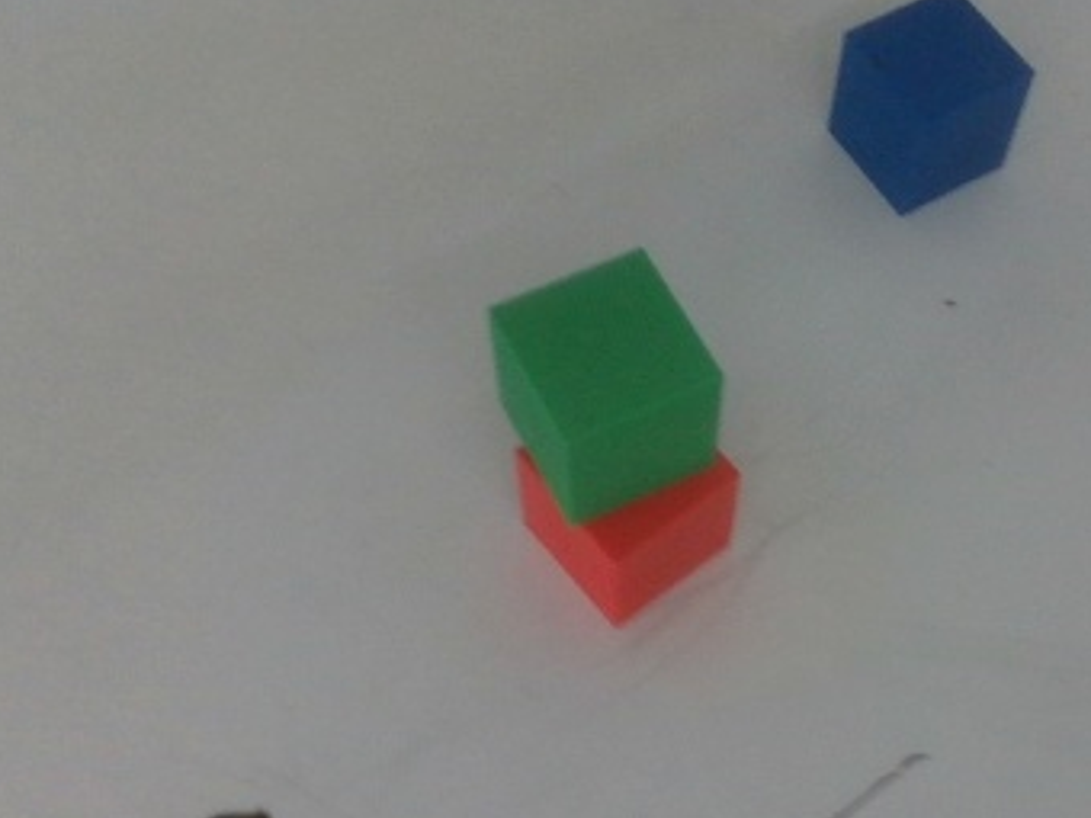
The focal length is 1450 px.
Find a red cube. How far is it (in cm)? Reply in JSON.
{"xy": [646, 543], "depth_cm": 43.6}
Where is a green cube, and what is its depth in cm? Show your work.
Pixel: (611, 376)
Opposite edges: (564, 279), (654, 488)
Apparent size = sqrt((654 - 564)^2 + (488 - 279)^2) = 228 px
Real size: about 6.6 cm
Distance = focal length * real size / apparent size = 1450 * 6.6 / 228 = 42.0 cm
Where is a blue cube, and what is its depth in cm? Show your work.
Pixel: (932, 78)
Opposite edges: (868, 24), (989, 170)
Apparent size = sqrt((989 - 868)^2 + (170 - 24)^2) = 190 px
Real size: about 7.2 cm
Distance = focal length * real size / apparent size = 1450 * 7.2 / 190 = 54.9 cm
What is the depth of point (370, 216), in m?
0.566
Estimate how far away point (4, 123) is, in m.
0.585
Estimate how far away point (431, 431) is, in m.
0.520
